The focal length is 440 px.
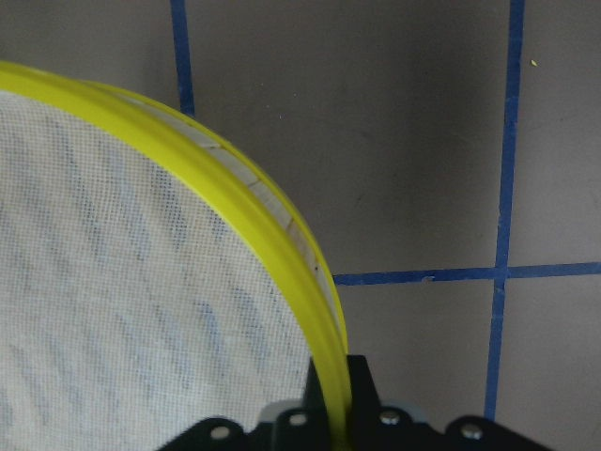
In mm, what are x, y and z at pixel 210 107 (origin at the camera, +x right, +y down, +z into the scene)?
(-66, -85, 316)

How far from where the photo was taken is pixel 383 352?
1.202 ft

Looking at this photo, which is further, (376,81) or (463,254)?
(463,254)

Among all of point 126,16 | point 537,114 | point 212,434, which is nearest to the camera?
point 212,434

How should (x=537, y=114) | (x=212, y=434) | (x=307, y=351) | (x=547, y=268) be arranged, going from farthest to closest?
(x=547, y=268) → (x=537, y=114) → (x=307, y=351) → (x=212, y=434)

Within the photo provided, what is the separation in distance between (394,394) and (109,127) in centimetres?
34.3

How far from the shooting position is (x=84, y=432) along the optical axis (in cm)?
17.9

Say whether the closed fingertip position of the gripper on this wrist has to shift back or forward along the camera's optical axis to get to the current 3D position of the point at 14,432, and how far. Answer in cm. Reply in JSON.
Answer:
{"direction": "forward", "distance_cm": 1.9}

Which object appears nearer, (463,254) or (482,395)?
(463,254)

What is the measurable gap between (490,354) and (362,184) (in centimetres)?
18.4

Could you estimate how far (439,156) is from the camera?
0.327 m

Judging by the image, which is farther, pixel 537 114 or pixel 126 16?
pixel 537 114

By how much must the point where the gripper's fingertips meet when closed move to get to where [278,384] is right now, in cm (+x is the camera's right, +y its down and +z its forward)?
(-2.1, 0.1, 0.0)

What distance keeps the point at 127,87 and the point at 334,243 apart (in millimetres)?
190

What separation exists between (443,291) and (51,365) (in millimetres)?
280

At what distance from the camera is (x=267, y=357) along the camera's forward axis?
159 millimetres

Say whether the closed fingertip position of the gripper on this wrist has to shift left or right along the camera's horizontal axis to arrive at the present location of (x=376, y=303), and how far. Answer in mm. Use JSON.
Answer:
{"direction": "right", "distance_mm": 48}

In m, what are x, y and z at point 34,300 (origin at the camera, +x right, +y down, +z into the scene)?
(-0.102, 0.029, 0.166)

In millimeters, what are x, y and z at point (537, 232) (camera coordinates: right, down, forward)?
(185, 5, 343)

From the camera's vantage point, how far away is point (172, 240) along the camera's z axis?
0.154m

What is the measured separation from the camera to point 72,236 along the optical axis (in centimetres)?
15.7

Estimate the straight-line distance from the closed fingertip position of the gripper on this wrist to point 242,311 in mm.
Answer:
43

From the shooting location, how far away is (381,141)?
324 millimetres

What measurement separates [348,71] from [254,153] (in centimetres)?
9.0

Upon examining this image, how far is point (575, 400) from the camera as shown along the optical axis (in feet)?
1.248

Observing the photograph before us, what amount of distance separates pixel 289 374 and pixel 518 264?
10.32 inches

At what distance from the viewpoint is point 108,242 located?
0.516ft
